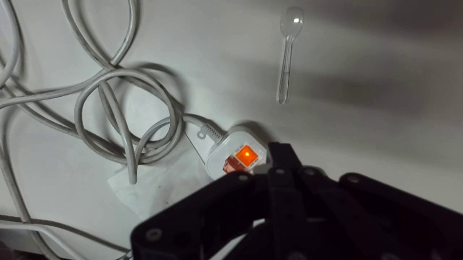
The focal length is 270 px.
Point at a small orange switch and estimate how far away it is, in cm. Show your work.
Pixel: (246, 155)
Edges: (240, 149), (253, 162)
Size in pixels = sqrt((253 - 240)^2 + (162 - 149)^2) = 18 px
Physical size ≈ 2.2 cm
Distance from the camera = focal length * physical size / size in pixels = 270 * 2.2 / 18 = 33.0 cm
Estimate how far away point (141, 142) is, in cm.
35.3
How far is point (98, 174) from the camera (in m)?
0.38
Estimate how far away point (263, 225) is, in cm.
9.6
